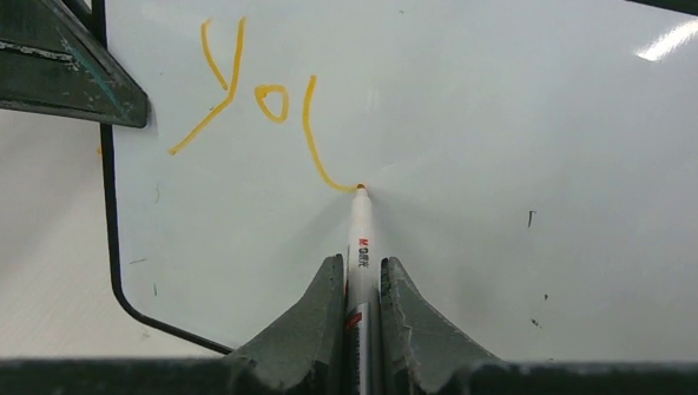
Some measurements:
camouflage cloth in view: nope
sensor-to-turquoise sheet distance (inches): no turquoise sheet in view
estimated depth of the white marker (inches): 5
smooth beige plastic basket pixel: not in view
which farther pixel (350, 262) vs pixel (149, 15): pixel (149, 15)
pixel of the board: (580, 160)
